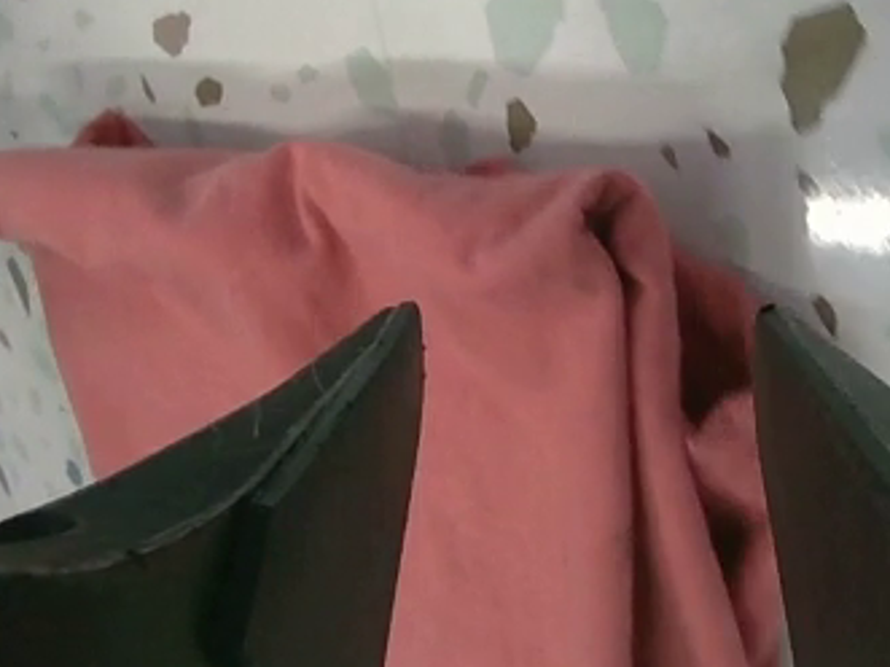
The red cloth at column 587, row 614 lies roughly 0.09m from the fingertips.
